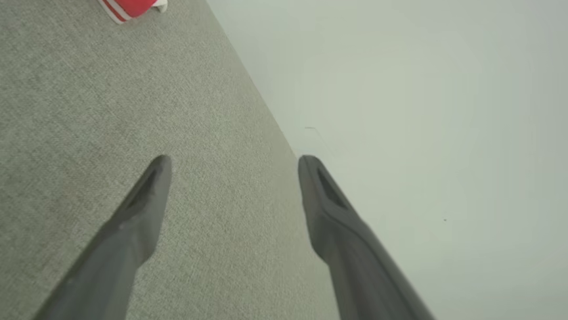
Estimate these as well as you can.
Tell me how far into the scene the point at (44, 205) sits, measured from the camera. Give it in millimetres.
The depth is 115 millimetres.
Need to know the nearer one: the point at (428, 106) or the point at (178, 28).
the point at (178, 28)
Find the distance between the point at (389, 41) and the camera. Give it in millimetres.
Somewhere near 541 millimetres.
What's the z-distance of the point at (62, 263) from the camera? Give it in millimetres.
That's 118 millimetres.
What distance separates the point at (298, 43) from the point at (62, 263)? Give it in millimetres.
I get 499 millimetres.
What is the distance between the camera and the point at (533, 81)? Give it in millimetres.
That's 594 millimetres.
Along the viewing direction, how far away is the point at (298, 43)? Give it in millimetres.
Close to 541 millimetres.
